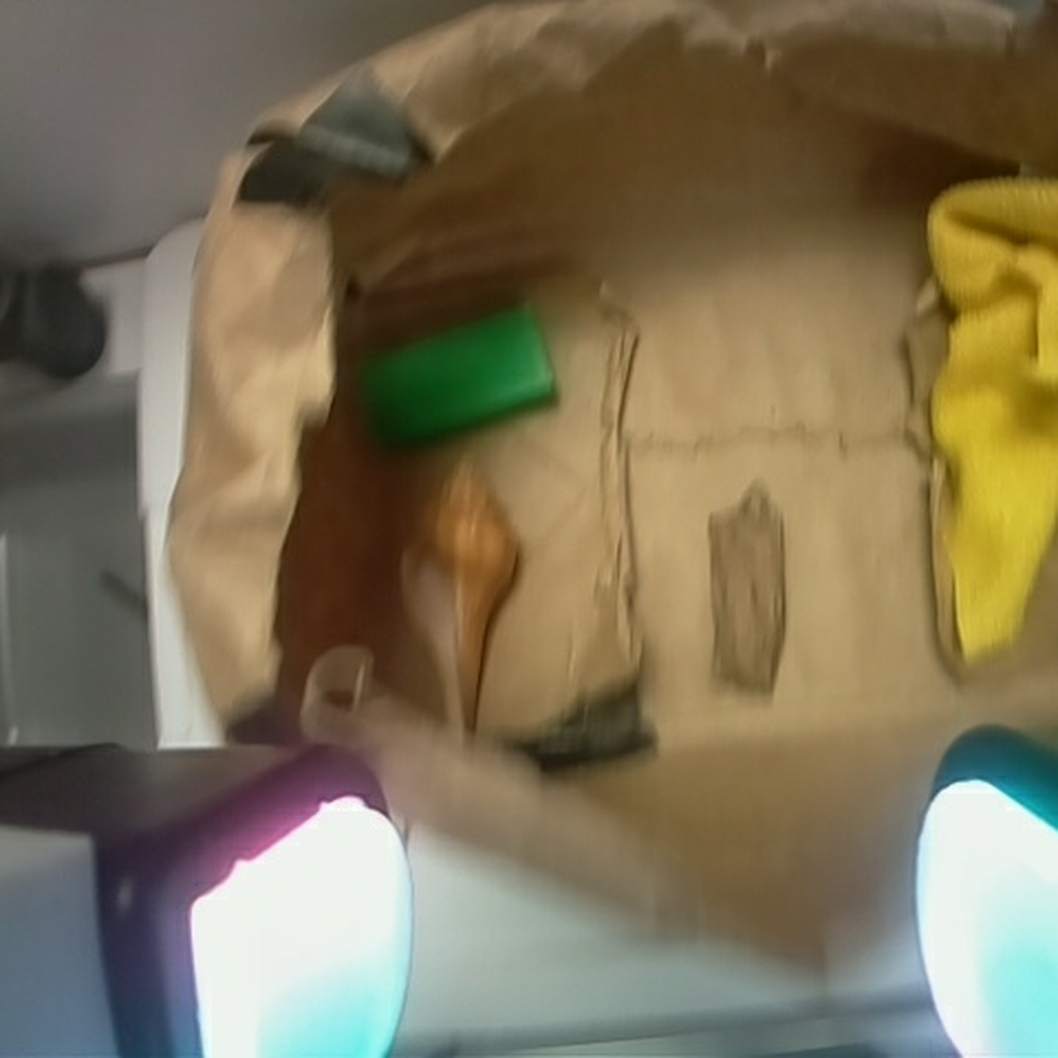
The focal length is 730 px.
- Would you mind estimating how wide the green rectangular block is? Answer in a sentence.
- Edge to edge, the green rectangular block spans 35 millimeters.
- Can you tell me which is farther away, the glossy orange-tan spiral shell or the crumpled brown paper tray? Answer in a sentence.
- From the camera's viewpoint, the farther of the glossy orange-tan spiral shell and the crumpled brown paper tray is the glossy orange-tan spiral shell.
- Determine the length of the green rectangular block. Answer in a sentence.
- The longest measurement of the green rectangular block is around 64 millimeters.
